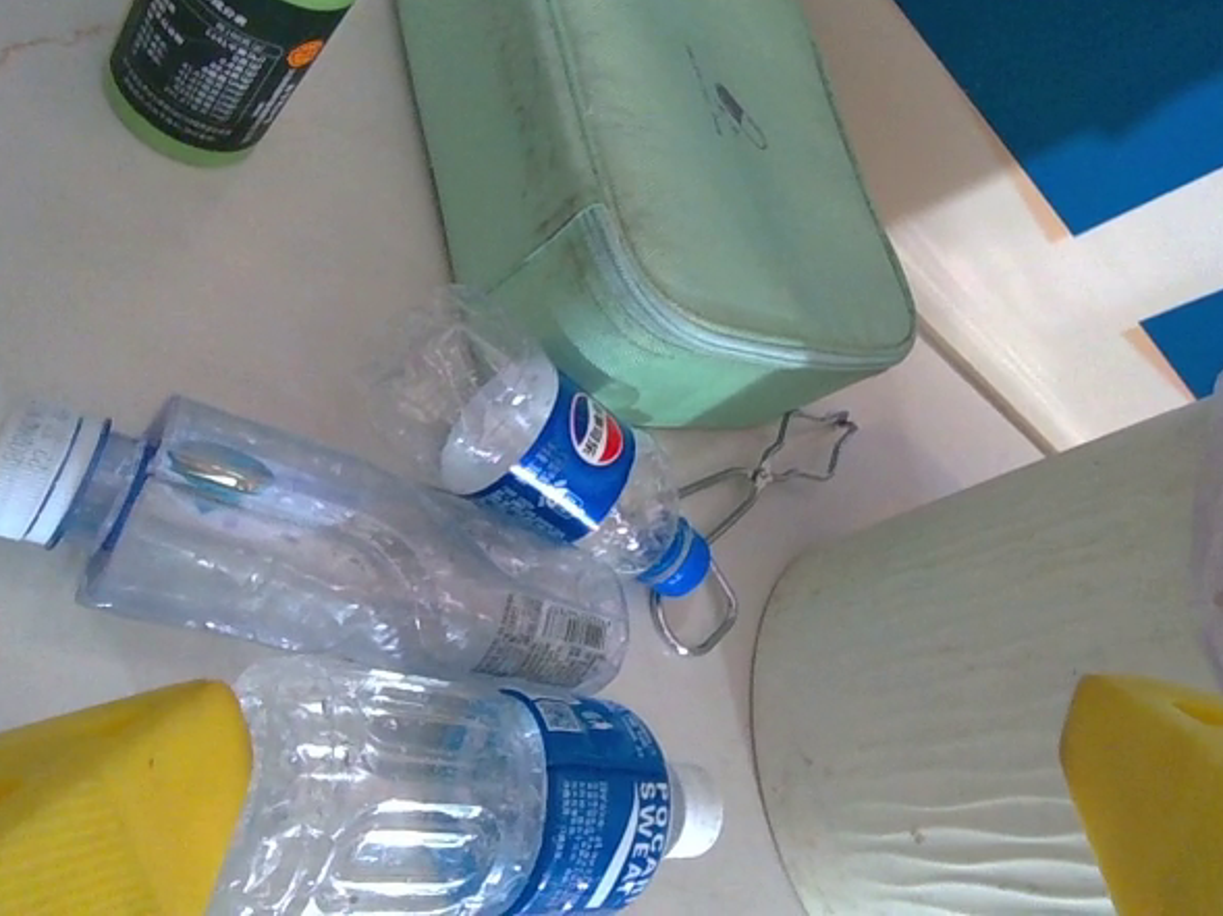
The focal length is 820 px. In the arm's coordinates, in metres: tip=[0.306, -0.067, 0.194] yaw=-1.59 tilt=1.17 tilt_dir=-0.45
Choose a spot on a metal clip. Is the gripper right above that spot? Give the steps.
Metal clip: pixel (761, 478)
Spot straight below the gripper: (151, 818)
Error right in the image ≈ 0.238 m
Error up in the image ≈ 0.171 m
Image right, in the arm's axes = (cos(yaw), sin(yaw)) = (cos(-1.59), sin(-1.59)) = (-0.019, -1.000)
Image up, in the arm's axes = (-sin(yaw), cos(yaw)) = (1.000, -0.019)
Move = error right × image right + error up × image up = 0.238 × (-0.019, -1.000) + 0.171 × (1.000, -0.019) = (0.166, -0.241) m
New position = tip + move = (0.306, -0.067) + (0.166, -0.241) = (0.472, -0.308) m
Length of the move = √(0.166² + (-0.241)²) = 0.293 m
Lined up (within 0.02 m)? 0.293 ≥ 0.02, so no
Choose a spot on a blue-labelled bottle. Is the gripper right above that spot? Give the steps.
Blue-labelled bottle: pixel (493, 802)
Spot straight below the gripper: (151, 818)
Error right in the image ≈ 0.063 m
Error up in the image ≈ 0.004 m
Image right, in the arm's axes = (cos(yaw), sin(yaw)) = (cos(-1.59), sin(-1.59)) = (-0.019, -1.000)
Image up, in the arm's axes = (-sin(yaw), cos(yaw)) = (1.000, -0.019)
Move = error right × image right + error up × image up = 0.063 × (-0.019, -1.000) + 0.004 × (1.000, -0.019) = (0.003, -0.063) m
New position = tip + move = (0.306, -0.067) + (0.003, -0.063) = (0.309, -0.130) m
Length of the move = √(0.003² + (-0.063)²) = 0.063 m
Lined up (within 0.02 m)? 0.063 ≥ 0.02, so no
